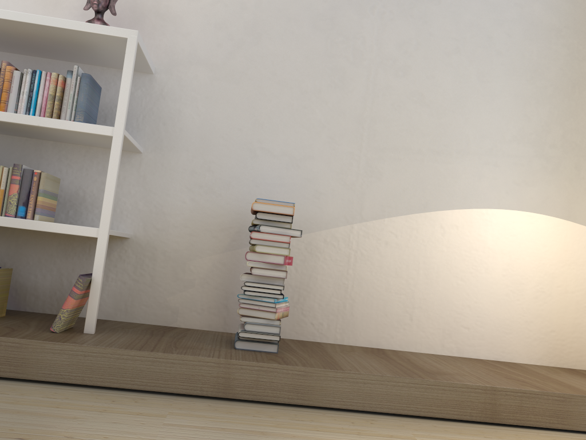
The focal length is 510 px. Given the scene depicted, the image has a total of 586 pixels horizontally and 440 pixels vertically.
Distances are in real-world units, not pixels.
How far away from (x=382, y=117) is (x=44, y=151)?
187 centimetres

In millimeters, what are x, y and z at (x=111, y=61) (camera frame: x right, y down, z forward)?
(-953, -835, 2670)

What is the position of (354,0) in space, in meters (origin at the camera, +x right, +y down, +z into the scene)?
(0.36, -1.27, 2.95)

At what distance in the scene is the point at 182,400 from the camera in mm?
1968

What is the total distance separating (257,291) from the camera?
234 cm

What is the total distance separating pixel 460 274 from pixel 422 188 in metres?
0.54

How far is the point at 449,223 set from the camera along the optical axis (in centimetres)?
291

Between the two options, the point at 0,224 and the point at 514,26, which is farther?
the point at 514,26

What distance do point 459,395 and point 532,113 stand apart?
1781 millimetres

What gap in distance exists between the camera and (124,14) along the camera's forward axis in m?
2.81

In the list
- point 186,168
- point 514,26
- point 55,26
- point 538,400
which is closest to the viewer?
point 538,400

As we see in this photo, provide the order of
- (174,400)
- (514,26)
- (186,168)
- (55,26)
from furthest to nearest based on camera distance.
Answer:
(514,26)
(186,168)
(55,26)
(174,400)

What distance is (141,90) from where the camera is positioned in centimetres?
279

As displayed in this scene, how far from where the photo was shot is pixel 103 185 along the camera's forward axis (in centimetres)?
273

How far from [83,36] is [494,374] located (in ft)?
8.27

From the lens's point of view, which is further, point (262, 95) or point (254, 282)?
point (262, 95)

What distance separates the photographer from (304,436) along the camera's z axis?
5.68 ft

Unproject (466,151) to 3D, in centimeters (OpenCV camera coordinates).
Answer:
(101, -40, 295)

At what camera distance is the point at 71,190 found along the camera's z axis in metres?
2.71

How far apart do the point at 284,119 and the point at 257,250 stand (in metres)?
0.88

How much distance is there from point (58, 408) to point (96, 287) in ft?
2.09

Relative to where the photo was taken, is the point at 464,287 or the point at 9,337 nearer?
the point at 9,337

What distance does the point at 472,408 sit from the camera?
2129 mm
